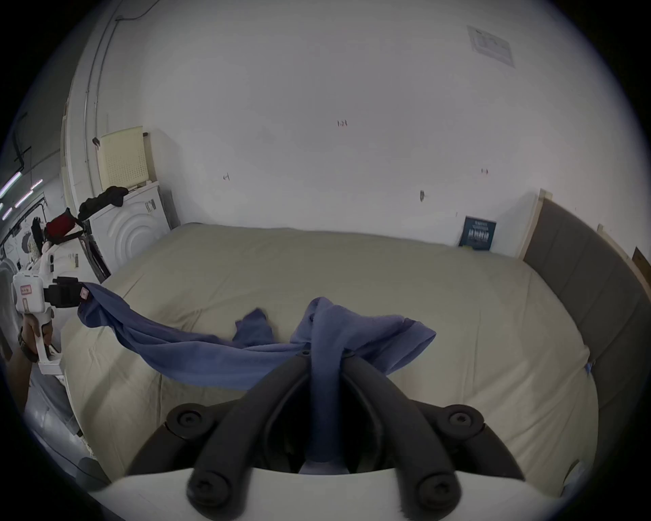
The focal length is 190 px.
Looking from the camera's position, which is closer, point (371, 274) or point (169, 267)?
point (371, 274)

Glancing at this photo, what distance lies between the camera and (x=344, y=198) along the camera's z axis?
0.81 meters

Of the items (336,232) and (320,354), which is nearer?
(320,354)

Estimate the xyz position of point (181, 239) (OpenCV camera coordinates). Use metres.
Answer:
(-0.784, -0.112, 0.850)

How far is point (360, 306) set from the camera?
17.83 inches

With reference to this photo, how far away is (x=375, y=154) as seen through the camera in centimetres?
67.0

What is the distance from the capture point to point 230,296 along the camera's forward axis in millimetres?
490

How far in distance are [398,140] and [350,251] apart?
0.48m

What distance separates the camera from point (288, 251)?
689 mm

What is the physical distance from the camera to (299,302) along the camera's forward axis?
47.3cm

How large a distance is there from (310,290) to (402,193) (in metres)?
0.55

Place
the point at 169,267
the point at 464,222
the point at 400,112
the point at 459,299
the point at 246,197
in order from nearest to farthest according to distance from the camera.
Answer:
the point at 459,299 < the point at 400,112 < the point at 169,267 < the point at 464,222 < the point at 246,197

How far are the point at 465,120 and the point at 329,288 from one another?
2.682 feet

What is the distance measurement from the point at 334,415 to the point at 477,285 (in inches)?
24.07

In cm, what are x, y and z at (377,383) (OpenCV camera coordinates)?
(2.1, 5.0, 6.7)

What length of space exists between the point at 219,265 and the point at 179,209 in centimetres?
95.5

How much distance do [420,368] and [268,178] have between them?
0.93 metres

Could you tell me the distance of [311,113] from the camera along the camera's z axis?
637 mm

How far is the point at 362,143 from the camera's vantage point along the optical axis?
660mm

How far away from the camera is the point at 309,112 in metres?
0.64

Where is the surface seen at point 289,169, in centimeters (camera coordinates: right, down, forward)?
(-16.4, -41.0, 79.7)

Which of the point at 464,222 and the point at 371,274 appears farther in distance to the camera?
the point at 464,222

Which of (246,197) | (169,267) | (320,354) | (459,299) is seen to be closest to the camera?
(320,354)
